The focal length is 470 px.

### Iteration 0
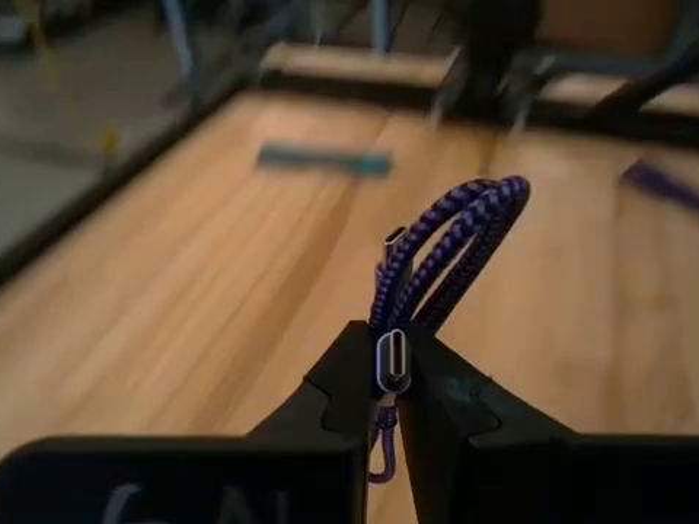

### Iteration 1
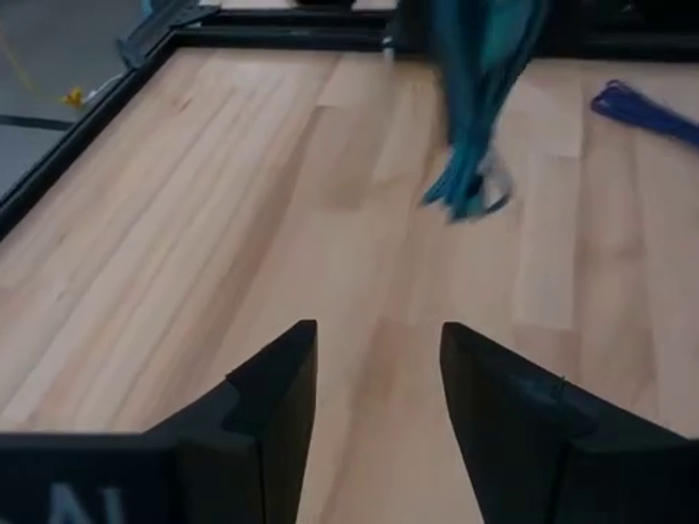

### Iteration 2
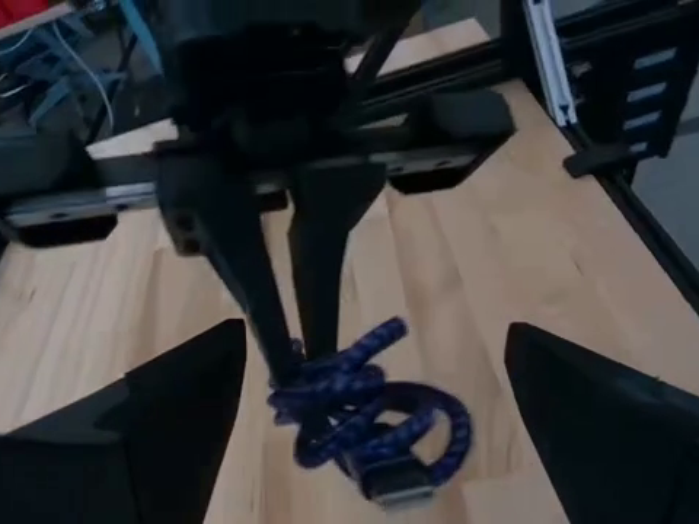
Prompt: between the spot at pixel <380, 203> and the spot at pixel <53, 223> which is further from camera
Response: It's the spot at pixel <380, 203>.

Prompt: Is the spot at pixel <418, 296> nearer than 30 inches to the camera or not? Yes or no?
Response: yes

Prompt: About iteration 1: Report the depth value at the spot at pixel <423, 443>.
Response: 11.8 inches.

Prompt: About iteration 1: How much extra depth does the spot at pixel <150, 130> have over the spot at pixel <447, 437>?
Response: Roughly 9.9 inches.

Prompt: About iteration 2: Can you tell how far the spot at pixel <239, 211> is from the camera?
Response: Maybe 5.8 inches.

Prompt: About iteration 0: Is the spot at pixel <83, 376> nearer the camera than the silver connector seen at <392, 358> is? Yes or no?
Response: no

